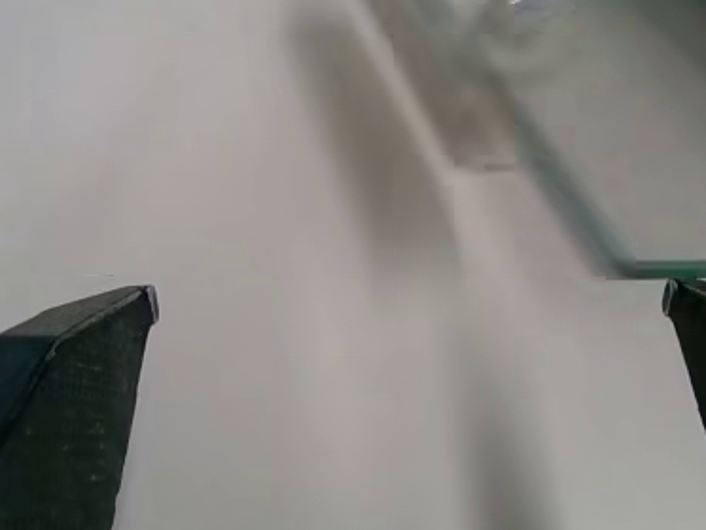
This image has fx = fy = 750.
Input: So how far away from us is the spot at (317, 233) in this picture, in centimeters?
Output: 20.1 centimeters or so.
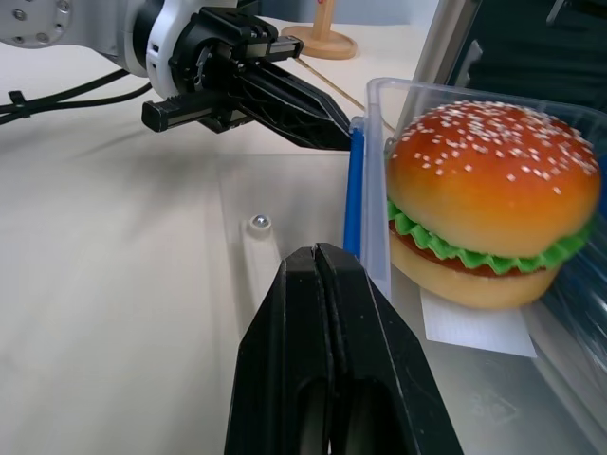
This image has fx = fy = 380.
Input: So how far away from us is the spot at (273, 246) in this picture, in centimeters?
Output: 23.3 centimeters or so.
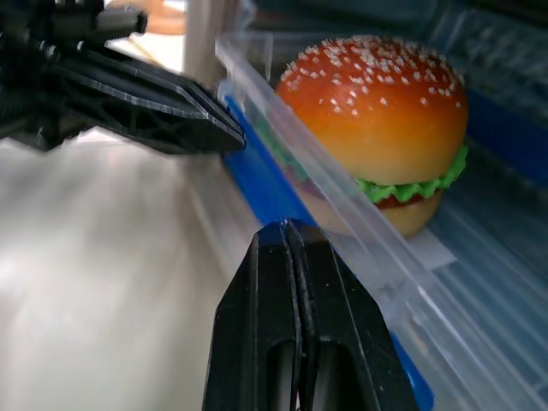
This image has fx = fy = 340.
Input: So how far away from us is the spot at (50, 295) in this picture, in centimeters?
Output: 16.3 centimeters or so.
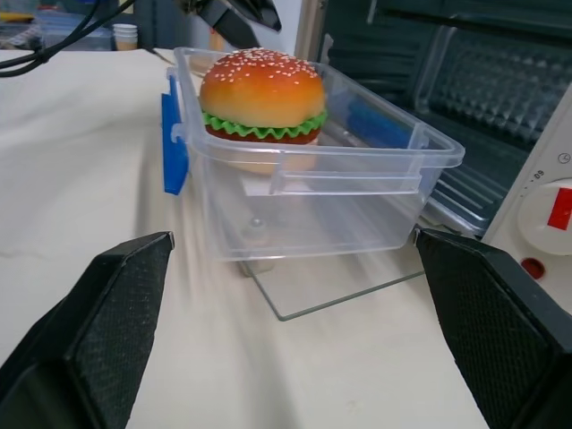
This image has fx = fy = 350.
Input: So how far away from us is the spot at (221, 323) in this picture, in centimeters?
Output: 19.3 centimeters or so.
